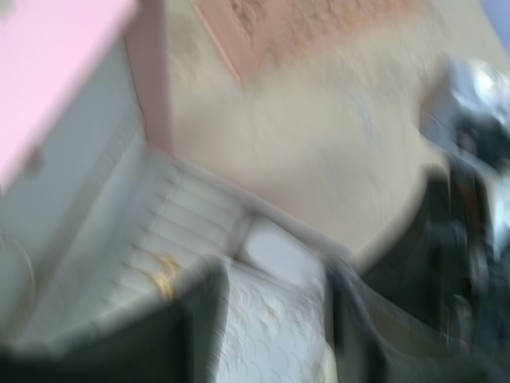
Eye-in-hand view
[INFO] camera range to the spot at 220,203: 31.3 cm
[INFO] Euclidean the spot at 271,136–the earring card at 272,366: 23.1 cm
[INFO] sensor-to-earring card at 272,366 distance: 29.0 cm
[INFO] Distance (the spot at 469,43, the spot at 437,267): 53.9 cm
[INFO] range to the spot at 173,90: 39.7 cm
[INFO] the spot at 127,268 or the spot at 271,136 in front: The spot at 127,268
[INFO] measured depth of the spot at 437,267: 19.0 cm
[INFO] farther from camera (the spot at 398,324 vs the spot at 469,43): The spot at 469,43
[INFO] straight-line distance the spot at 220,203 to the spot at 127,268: 8.1 cm
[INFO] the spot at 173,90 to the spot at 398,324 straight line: 35.5 cm
